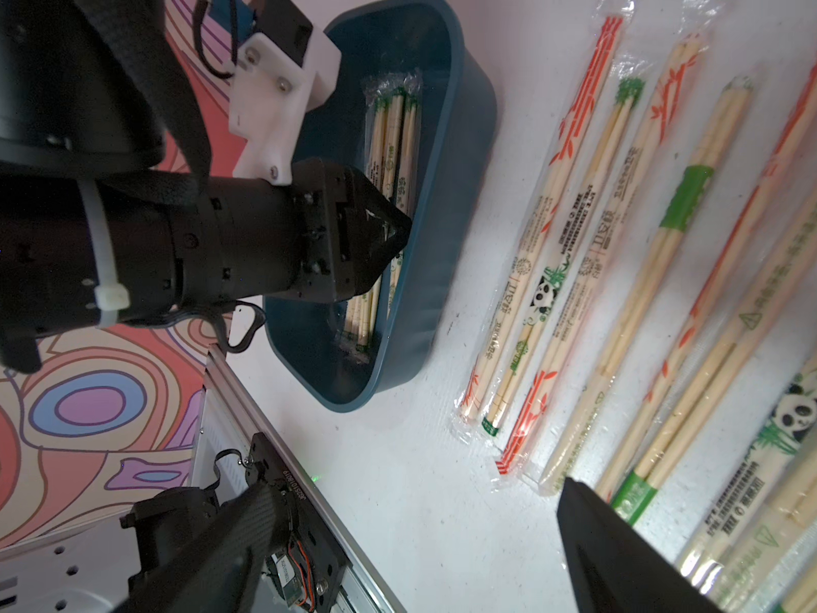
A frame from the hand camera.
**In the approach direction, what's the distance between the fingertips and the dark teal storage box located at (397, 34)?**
Roughly 21.1 cm

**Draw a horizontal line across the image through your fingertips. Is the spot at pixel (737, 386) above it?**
Yes

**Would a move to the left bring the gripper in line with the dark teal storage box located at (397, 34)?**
Yes

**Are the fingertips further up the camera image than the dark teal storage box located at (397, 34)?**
No

